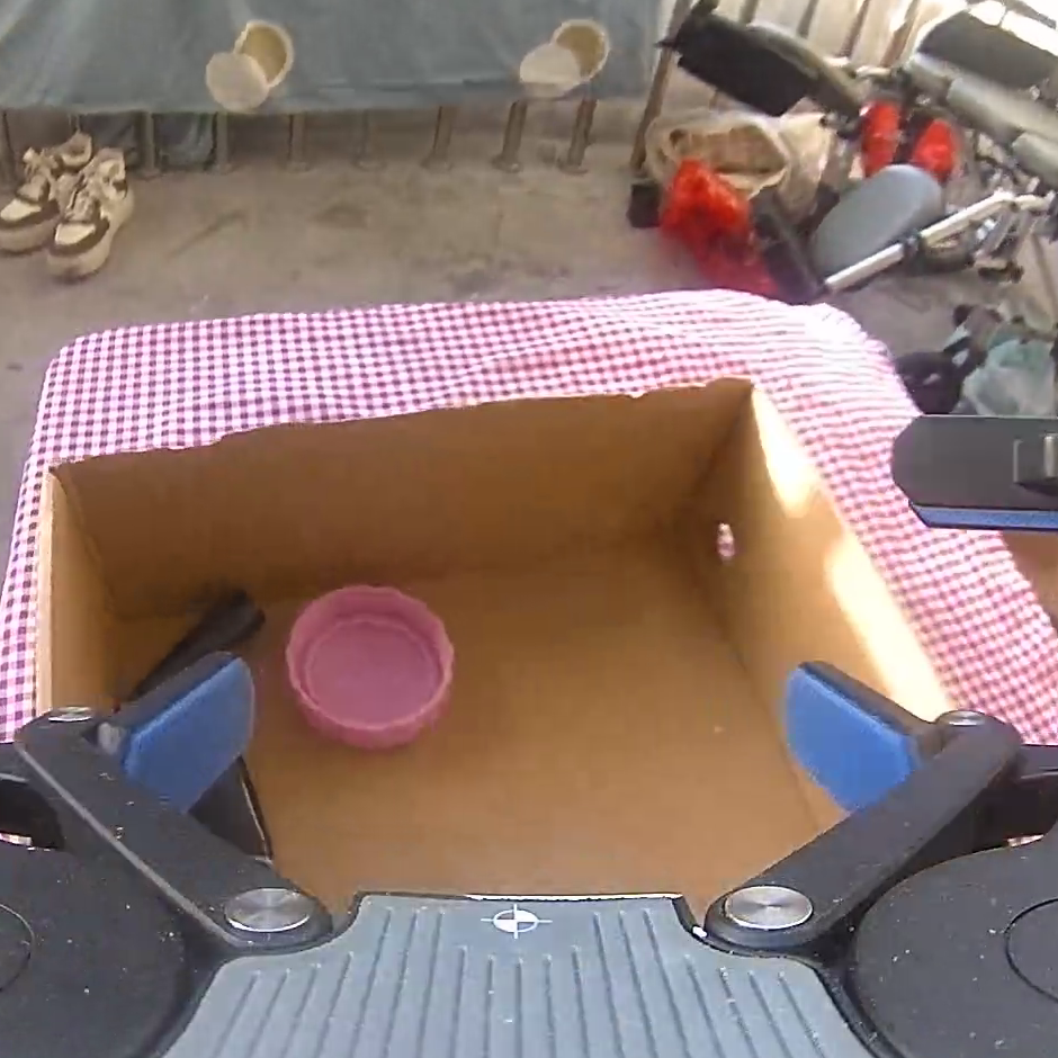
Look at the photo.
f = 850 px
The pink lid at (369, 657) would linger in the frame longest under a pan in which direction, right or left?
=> left
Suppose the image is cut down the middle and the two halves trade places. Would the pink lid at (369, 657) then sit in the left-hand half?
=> no
